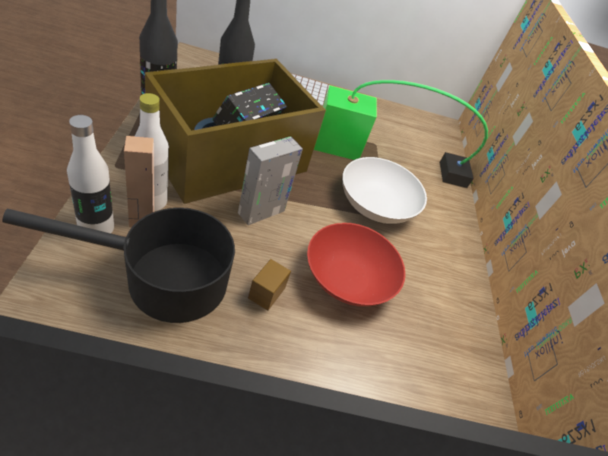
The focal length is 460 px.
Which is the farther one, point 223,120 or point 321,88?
point 321,88

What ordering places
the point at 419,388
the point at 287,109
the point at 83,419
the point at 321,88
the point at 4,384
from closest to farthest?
the point at 4,384 < the point at 83,419 < the point at 419,388 < the point at 287,109 < the point at 321,88

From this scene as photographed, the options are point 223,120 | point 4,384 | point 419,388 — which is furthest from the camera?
point 223,120

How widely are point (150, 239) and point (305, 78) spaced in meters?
0.731

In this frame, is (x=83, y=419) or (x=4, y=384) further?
(x=83, y=419)

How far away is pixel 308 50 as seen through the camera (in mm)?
1298

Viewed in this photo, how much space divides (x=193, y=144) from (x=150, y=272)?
0.235 metres

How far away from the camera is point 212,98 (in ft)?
3.321

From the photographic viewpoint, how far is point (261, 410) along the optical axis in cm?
47.4

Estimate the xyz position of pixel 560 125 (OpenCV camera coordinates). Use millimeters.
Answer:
(474, -189, 857)

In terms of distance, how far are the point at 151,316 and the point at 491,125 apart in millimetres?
912

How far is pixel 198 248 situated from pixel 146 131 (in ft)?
0.737

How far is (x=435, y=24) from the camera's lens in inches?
47.47

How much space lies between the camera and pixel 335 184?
1066 millimetres

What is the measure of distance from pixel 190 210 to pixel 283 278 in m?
0.195

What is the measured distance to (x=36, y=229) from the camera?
67.9 centimetres

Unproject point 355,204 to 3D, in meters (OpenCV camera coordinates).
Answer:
(0.107, -0.048, 0.966)

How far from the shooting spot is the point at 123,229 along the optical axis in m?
0.845

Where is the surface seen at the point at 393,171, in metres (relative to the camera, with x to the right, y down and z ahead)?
(0.209, -0.132, 1.083)

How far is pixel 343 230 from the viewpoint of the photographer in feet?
2.995

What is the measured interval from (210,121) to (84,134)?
0.352 meters

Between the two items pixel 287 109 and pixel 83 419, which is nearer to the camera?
pixel 83 419

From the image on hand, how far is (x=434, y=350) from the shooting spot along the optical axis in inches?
32.48
